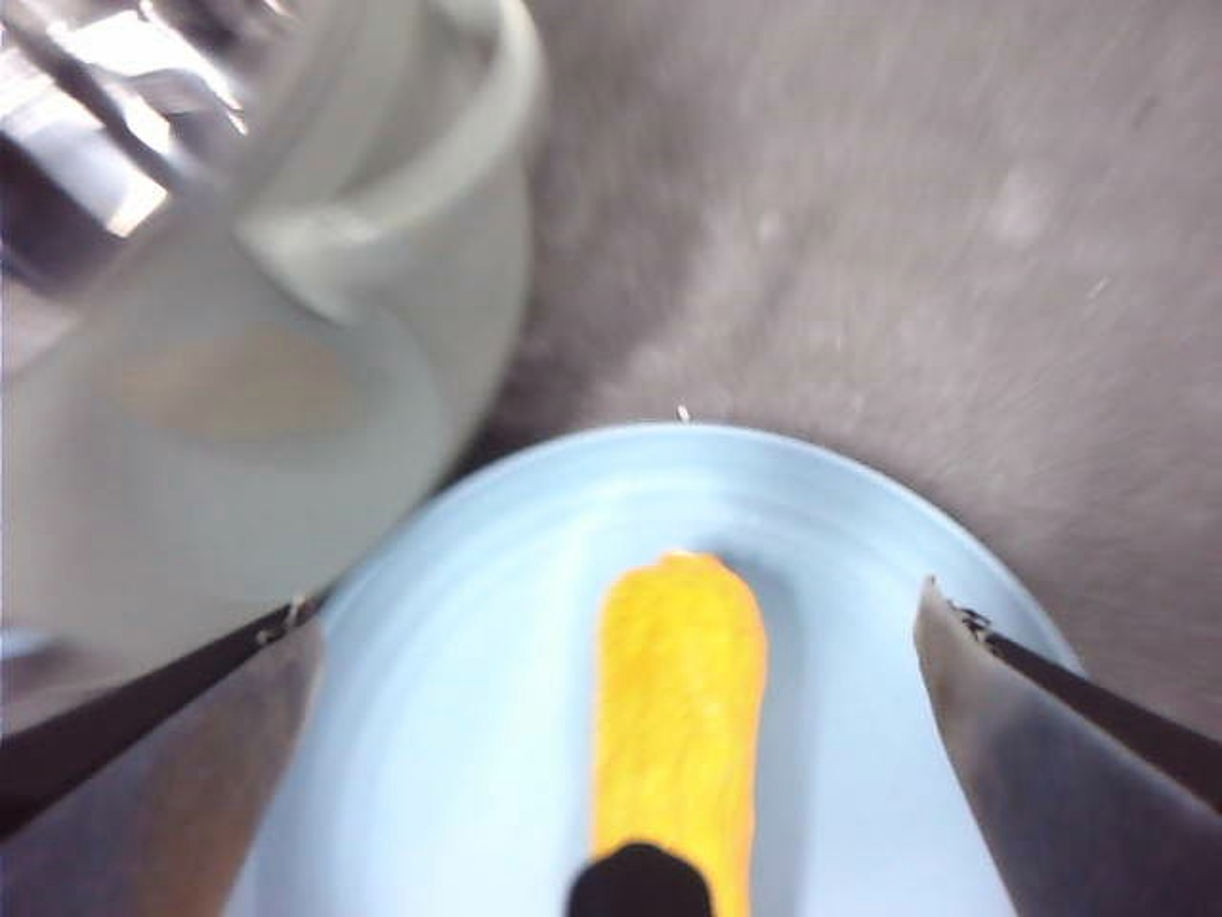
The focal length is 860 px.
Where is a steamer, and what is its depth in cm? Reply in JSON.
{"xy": [289, 383], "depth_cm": 17.6}
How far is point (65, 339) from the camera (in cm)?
13.9
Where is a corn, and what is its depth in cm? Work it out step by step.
Pixel: (678, 709)
Opposite edges: (674, 855), (686, 553)
Size in the image = √((686 - 674)² + (855 - 553)²) = 302 px
True size ≈ 6.7 cm
Depth = focal length · true size / size in the image = 860 · 6.7 / 302 = 19.1 cm
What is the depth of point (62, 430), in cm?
14.9
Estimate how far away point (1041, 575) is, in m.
0.230
